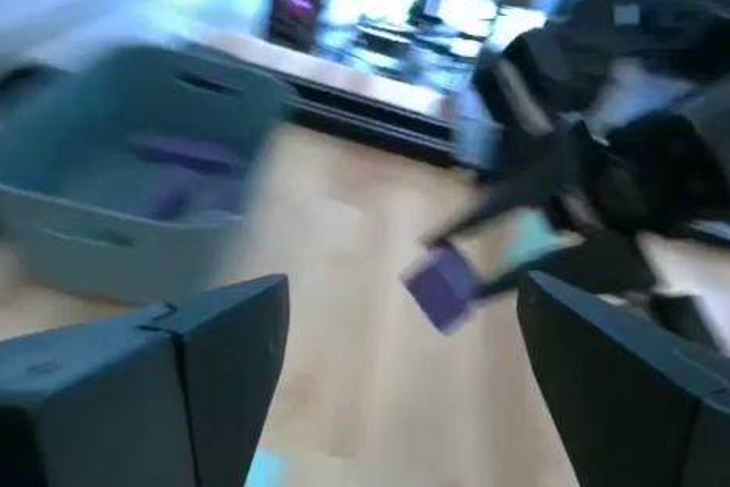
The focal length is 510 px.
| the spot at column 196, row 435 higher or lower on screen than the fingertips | lower |
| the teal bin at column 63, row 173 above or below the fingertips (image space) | above |
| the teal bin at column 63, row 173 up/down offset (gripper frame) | down 3.9 centimetres |
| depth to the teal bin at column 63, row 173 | 34.1 centimetres |
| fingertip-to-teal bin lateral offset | left 20.7 centimetres |
